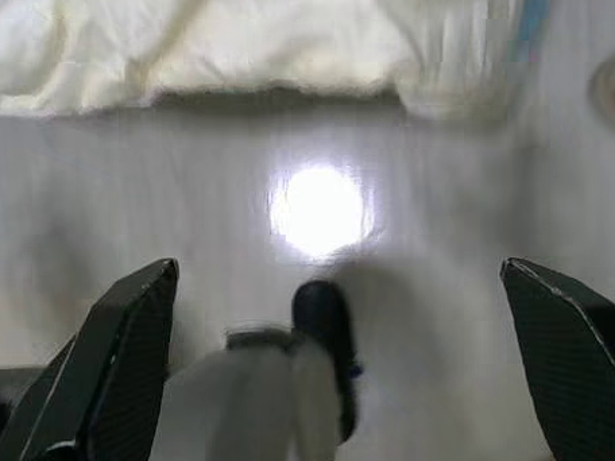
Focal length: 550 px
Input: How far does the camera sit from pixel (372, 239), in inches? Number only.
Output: 24.9
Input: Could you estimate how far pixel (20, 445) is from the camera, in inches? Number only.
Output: 2.7
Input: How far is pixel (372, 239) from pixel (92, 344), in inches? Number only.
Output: 22.0
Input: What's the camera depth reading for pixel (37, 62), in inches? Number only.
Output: 12.7
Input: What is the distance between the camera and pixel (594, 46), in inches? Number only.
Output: 22.1
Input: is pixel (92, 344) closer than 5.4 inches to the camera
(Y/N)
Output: Y
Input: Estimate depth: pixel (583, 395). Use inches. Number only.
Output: 3.4
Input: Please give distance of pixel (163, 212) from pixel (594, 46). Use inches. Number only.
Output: 19.9
